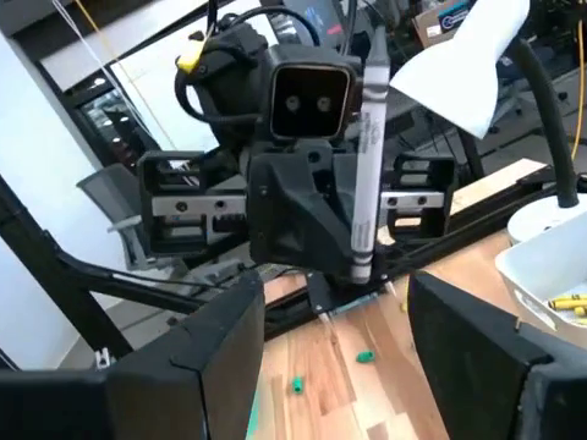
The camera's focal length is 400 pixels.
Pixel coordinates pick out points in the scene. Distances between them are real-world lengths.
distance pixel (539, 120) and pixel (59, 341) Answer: 155.6in
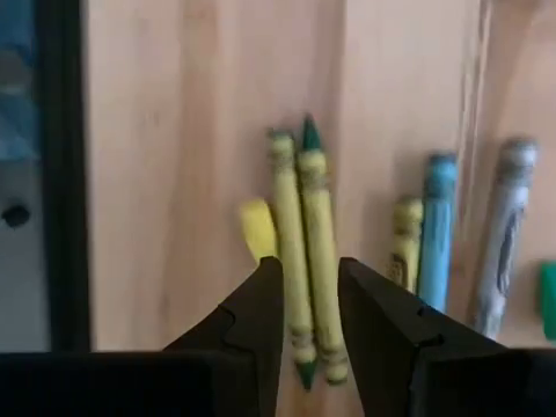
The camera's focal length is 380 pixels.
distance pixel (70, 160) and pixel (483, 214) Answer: 5.8in
